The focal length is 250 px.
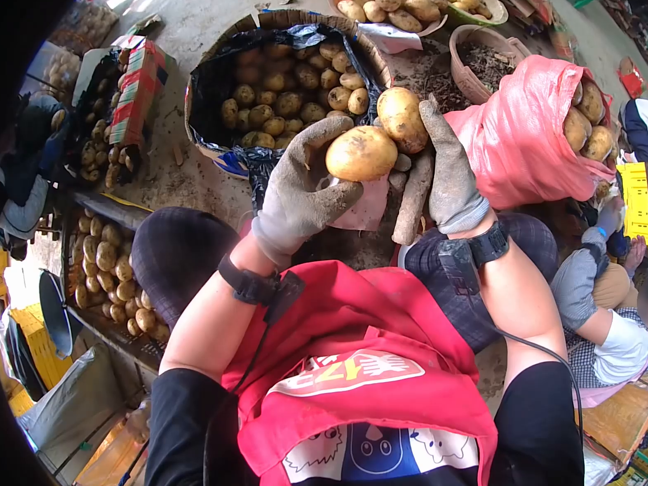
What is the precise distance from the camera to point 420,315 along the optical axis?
383mm

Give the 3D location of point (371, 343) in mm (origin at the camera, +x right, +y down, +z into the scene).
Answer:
(63, 140, 330)

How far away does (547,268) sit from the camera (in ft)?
0.844

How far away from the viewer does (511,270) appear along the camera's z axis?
23.2cm

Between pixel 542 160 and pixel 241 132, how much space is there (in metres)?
0.734

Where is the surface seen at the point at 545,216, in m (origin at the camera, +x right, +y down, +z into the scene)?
(0.826, -0.116, 0.685)

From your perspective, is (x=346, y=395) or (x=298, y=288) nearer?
(x=346, y=395)

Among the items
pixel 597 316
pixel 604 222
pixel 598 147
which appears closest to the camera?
pixel 598 147

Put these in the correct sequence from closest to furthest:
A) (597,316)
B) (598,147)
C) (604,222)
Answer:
(598,147), (597,316), (604,222)

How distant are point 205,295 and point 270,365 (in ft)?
0.548

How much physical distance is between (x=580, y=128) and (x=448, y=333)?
0.400 m

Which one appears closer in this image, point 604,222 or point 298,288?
point 298,288

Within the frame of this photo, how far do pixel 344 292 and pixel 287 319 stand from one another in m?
0.109

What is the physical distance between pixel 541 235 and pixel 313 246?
1.803 ft

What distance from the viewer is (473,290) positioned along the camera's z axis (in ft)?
0.806

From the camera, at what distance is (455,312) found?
0.351 m

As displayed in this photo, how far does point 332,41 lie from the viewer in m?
0.529

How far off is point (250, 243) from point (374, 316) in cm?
24.1

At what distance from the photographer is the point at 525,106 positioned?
0.936 ft

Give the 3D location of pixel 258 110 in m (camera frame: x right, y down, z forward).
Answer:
(-0.187, -0.351, 0.600)

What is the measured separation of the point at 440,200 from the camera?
25.2cm

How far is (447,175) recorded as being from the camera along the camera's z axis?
0.234m

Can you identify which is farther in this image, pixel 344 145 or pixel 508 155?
pixel 508 155
